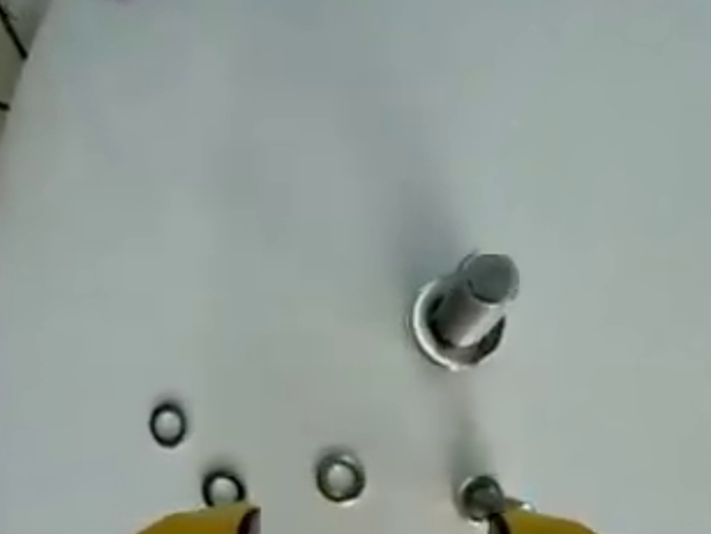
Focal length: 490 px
(1) How far does the camera sit from pixel x=442, y=5 in cm? Format: JSON
Solution: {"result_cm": 27.2}
(2) How far does the camera sit from the washers at pixel x=222, y=486 in cm? Format: JSON
Solution: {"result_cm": 17.8}
(3) How far does the camera sit from pixel x=599, y=421 in cm? Format: JSON
Solution: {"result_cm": 18.2}
(4) How far does the camera sit from the small bolt at pixel x=479, y=495 in cm? Format: JSON
Solution: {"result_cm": 17.1}
(5) How far does the camera sit from the large bolt at pixel x=472, y=303 in cm? Format: JSON
Solution: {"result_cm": 13.6}
(6) How far does the camera sit from pixel x=63, y=445 in cm? Format: JSON
Solution: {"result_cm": 18.4}
